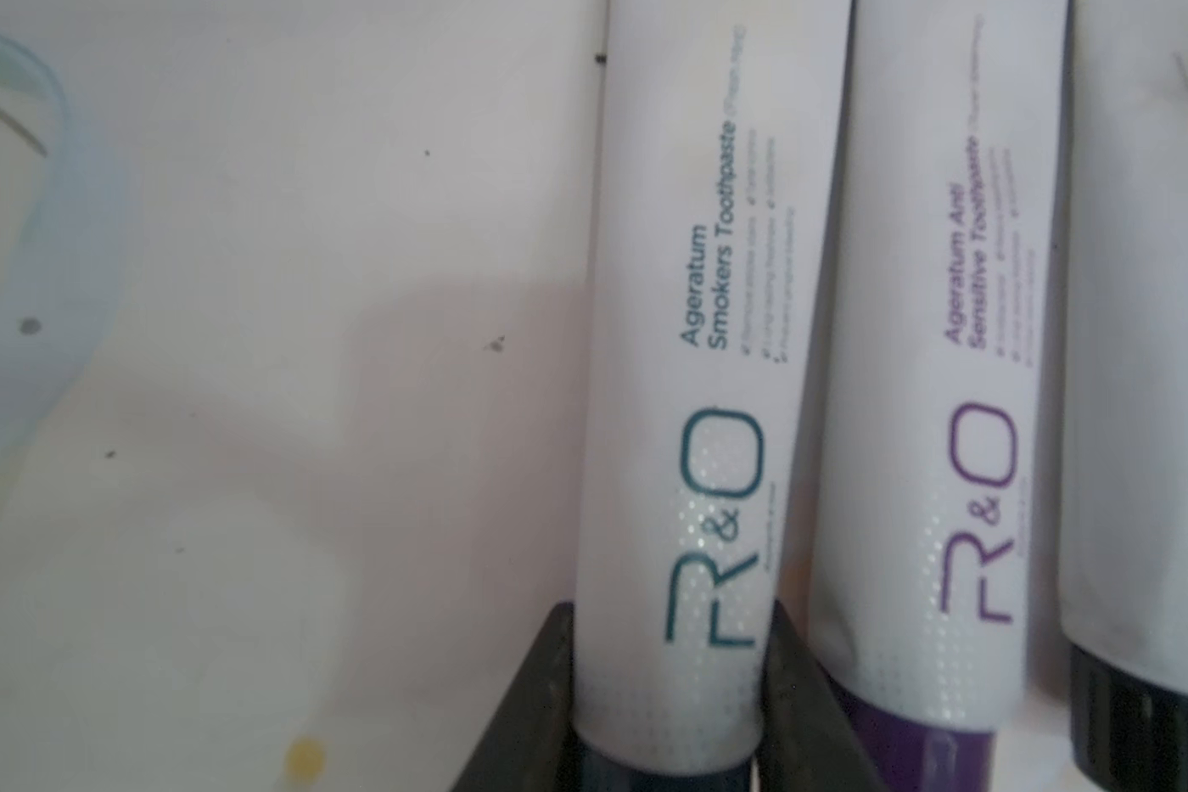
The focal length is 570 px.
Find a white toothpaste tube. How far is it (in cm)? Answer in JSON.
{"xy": [917, 629], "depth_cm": 8.4}
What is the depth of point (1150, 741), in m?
0.08
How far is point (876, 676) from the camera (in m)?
0.09
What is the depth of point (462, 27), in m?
0.10
